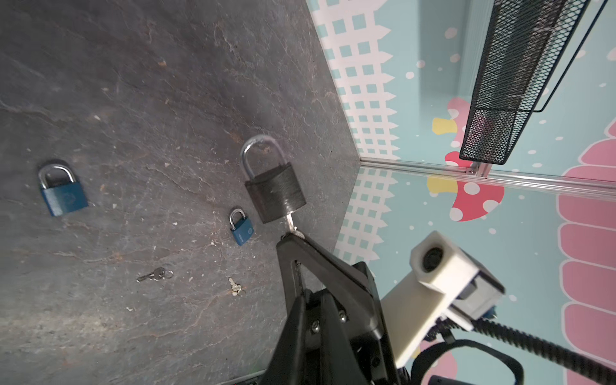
Rotate the picture 270 degrees clockwise. Does the smaller blue padlock seen at (241,226) end up above or below the larger blue padlock seen at (63,196)?
above
If the dark brushed-metal padlock seen at (275,192) and the larger blue padlock seen at (63,196) were slid sideways until both sat on one line of sight from the camera, which would be hidden behind the other, the larger blue padlock seen at (63,196) or the dark brushed-metal padlock seen at (275,192)?
the larger blue padlock
Which sideways error, right or left from the camera's view, does the gripper have when the larger blue padlock seen at (63,196) is the reference?
right
Moving straight at a fixed speed, which of the dark brushed-metal padlock seen at (275,192) or the larger blue padlock seen at (63,196) would take the camera fewer seconds to touch?
the dark brushed-metal padlock
If the smaller blue padlock seen at (241,226) were slid right in the camera's view with the gripper held still, would the two get closer?
yes
